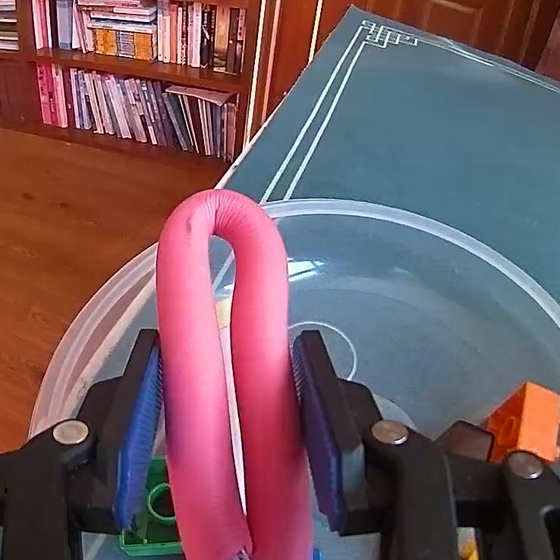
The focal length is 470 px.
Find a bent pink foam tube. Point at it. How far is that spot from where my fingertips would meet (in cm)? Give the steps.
Where the fingertips would meet: at (227, 346), depth ≈ 13.1 cm
Bent pink foam tube: at (275, 533), depth ≈ 8.8 cm
Ahead = object depth - fingertip depth = 8.8 - 13.1 = -4.3 cm
Right of the fingertips ≈ 1.1 cm
Down from the fingertips ≈ 3.4 cm
Distance = √(ahead² + right² + down²) = √((-4.3)² + 1.1² + 3.4²) = 5.6 cm
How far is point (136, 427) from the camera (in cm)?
8.0
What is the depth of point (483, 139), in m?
0.350
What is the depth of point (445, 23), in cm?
113.9
